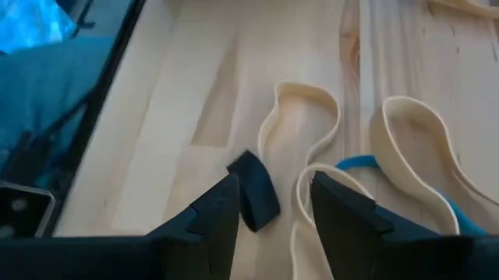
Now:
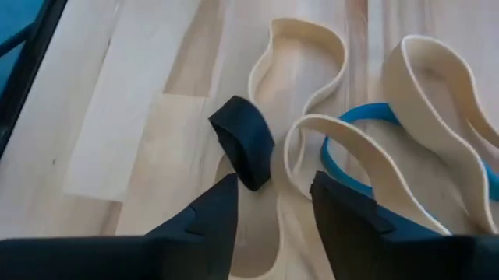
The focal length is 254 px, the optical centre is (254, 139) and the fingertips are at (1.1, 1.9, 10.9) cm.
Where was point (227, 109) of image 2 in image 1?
[240, 160]
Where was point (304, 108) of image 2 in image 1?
[304, 159]
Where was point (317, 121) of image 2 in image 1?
[319, 168]
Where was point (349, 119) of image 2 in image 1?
[344, 167]
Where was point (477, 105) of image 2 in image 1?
[450, 151]
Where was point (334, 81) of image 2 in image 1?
[330, 133]
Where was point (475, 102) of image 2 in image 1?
[448, 149]
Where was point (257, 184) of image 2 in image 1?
[260, 225]
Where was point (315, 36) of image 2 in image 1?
[314, 97]
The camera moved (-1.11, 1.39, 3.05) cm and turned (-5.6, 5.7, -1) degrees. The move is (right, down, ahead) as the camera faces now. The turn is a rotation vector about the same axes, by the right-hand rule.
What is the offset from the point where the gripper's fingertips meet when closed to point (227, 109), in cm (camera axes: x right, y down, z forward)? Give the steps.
In image 1: (240, 160)
Lens distortion: small
Without the rotation = (240, 160) rotated by (5.6, -5.7, 1) degrees = (214, 135)
Disparity in y = 135 - 109 = 26 px
Pixels from centre = 135 - 139 = -4 px
Depth = (focal length * move down - pixels from centre * move ahead) / disparity = (254 * 1.39 - (-4) * 3.05) / 26 = (353.06 - (-12.2)) / 26 = 365.26 / 26 = 14.0 cm
Right of the camera = (x - centre x) * depth / focal length = (227 - 254) * 14.0 / 254 = -1.5 cm
Down from the camera = (y - centre y) * depth / focal length = (109 - 139) * 14.0 / 254 = -1.7 cm
Offset = (right, down, depth) - fingertips = (-1.5, -1.7, 14.0) - (1.1, 1.9, 10.9) = (-2.6, -3.6, 3.1) cm
Between the fingers? no
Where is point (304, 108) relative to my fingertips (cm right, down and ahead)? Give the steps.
In image 1: (304, 159)
Lens distortion: small
Without the rotation = (304, 159) rotated by (5.6, -5.7, 1) degrees = (278, 135)
Disparity in y = 135 - 108 = 27 px
Pixels from centre = 135 - 139 = -4 px
Depth = (focal length * move down - pixels from centre * move ahead) / disparity = (254 * 1.39 - (-4) * 3.05) / 27 = (353.06 - (-12.2)) / 27 = 365.26 / 27 = 13.5 cm
Right of the camera = (x - centre x) * depth / focal length = (304 - 254) * 13.5 / 254 = 2.7 cm
Down from the camera = (y - centre y) * depth / focal length = (108 - 139) * 13.5 / 254 = -1.6 cm
Offset = (right, down, depth) - fingertips = (2.7, -1.6, 13.5) - (1.1, 1.9, 10.9) = (1.6, -3.5, 2.6) cm
Between the fingers? no
